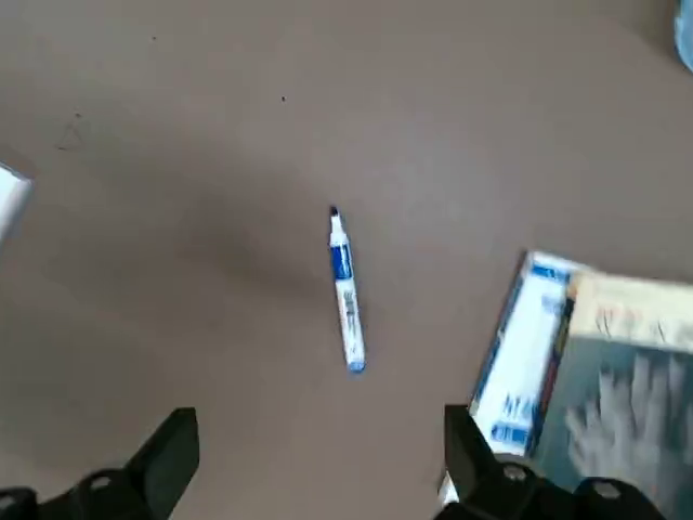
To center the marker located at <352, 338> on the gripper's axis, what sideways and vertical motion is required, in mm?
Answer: 11 mm to the right, then 29 mm down
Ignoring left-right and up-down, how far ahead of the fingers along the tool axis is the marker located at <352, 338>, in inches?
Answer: roughly 7.2 in
